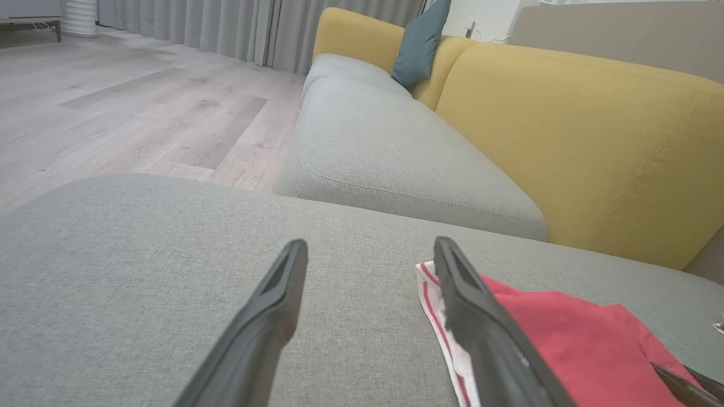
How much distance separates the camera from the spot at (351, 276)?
about 28 cm
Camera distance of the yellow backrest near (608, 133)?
about 64 cm
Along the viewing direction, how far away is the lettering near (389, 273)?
no lettering visible
